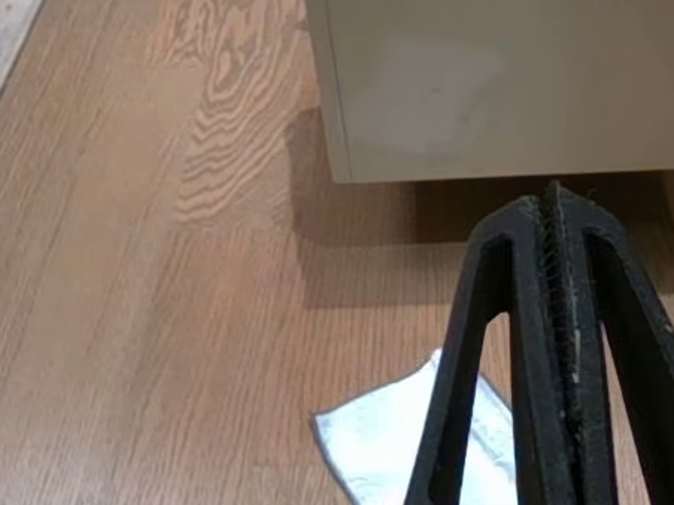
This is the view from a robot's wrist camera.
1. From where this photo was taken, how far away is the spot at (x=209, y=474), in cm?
The camera is 88.1cm from the spot at (x=209, y=474).
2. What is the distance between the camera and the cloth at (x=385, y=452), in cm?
Somewhere near 86.4cm.
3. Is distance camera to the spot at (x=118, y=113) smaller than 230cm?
yes
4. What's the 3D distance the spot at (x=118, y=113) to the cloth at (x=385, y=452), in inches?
Just about 24.5in.
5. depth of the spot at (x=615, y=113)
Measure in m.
I'd say 0.888m.
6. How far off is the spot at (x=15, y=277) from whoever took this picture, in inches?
42.5in.
